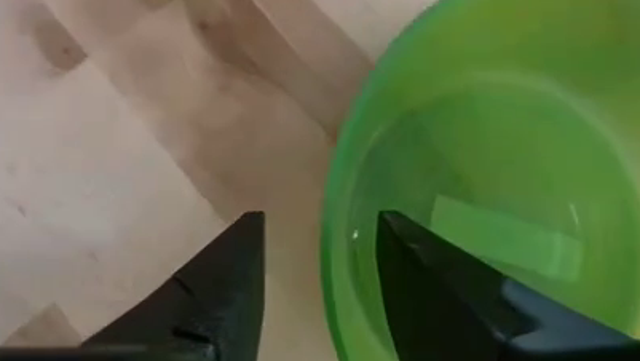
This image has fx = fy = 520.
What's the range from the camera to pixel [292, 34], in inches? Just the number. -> 5.6
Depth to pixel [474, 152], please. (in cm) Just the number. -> 14.7
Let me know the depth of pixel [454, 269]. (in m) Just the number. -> 0.082
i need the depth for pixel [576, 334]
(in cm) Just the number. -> 6.4
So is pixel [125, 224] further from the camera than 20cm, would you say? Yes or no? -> No
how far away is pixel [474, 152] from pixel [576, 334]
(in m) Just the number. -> 0.088
